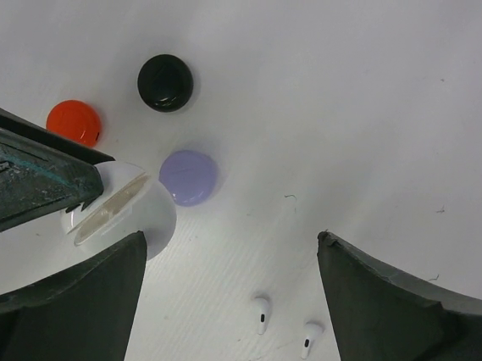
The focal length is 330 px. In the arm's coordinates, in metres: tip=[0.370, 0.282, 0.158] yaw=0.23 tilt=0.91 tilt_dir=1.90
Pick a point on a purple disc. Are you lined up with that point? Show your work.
Purple disc: pixel (189, 170)
Where the gripper would land, going straight down: (253, 222)
Offset right in the image ≈ -0.052 m
Offset up in the image ≈ 0.044 m
Image right, in the arm's axes = (cos(yaw), sin(yaw)) = (cos(0.23), sin(0.23)) = (0.974, 0.228)
Image up, in the arm's axes = (-sin(yaw), cos(yaw)) = (-0.228, 0.974)
Move = offset right × image right + offset up × image up = -0.052 × (0.974, 0.228) + 0.044 × (-0.228, 0.974) = (-0.061, 0.031) m
New position = tip + move = (0.370, 0.282) + (-0.061, 0.031) = (0.309, 0.313) m
Distance to move = √((-0.061)² + 0.031²) = 0.068 m
Lined up (within 0.02 m)? 0.068 ≥ 0.02, so no
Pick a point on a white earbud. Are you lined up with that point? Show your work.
White earbud: pixel (261, 303)
Where the gripper would land, going straight down: (253, 222)
Offset right in the image ≈ 0.007 m
Offset up in the image ≈ -0.070 m
Image right, in the arm's axes = (cos(yaw), sin(yaw)) = (cos(0.23), sin(0.23)) = (0.974, 0.228)
Image up, in the arm's axes = (-sin(yaw), cos(yaw)) = (-0.228, 0.974)
Move = offset right × image right + offset up × image up = 0.007 × (0.974, 0.228) + (-0.070) × (-0.228, 0.974) = (0.023, -0.067) m
New position = tip + move = (0.370, 0.282) + (0.023, -0.067) = (0.393, 0.215) m
Distance to move = √(0.023² + (-0.067)²) = 0.071 m
Lined up (within 0.02 m)? 0.071 ≥ 0.02, so no
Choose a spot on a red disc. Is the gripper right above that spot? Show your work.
Red disc: pixel (72, 119)
Where the gripper would land, going straight down: (253, 222)
Offset right in the image ≈ -0.160 m
Offset up in the image ≈ 0.092 m
Image right, in the arm's axes = (cos(yaw), sin(yaw)) = (cos(0.23), sin(0.23)) = (0.974, 0.228)
Image up, in the arm's axes = (-sin(yaw), cos(yaw)) = (-0.228, 0.974)
Move = offset right × image right + offset up × image up = -0.160 × (0.974, 0.228) + 0.092 × (-0.228, 0.974) = (-0.177, 0.053) m
New position = tip + move = (0.370, 0.282) + (-0.177, 0.053) = (0.193, 0.335) m
Distance to move = √((-0.177)² + 0.053²) = 0.185 m
Lined up (within 0.02 m)? 0.185 ≥ 0.02, so no
